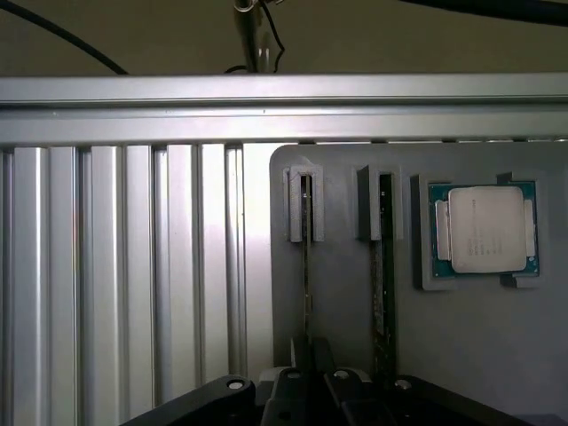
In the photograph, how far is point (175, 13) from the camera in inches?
42.11

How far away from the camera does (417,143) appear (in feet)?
0.61

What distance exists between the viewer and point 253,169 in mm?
187

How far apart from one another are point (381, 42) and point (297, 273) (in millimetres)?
1106

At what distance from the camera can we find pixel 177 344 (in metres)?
0.18

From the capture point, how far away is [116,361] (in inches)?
7.13

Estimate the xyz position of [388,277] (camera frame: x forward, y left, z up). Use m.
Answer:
(0.159, -0.048, -0.027)

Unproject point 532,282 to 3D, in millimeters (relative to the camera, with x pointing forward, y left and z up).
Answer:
(170, -123, -32)

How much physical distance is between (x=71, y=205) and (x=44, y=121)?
0.154 feet

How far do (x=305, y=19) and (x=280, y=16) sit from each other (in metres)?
0.08

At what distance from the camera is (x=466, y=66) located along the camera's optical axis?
108.1cm

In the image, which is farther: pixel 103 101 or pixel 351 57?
pixel 351 57

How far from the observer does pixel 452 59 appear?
3.546ft

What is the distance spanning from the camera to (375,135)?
190mm

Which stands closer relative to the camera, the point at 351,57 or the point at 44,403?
the point at 44,403

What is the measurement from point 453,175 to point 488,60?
45.67 inches
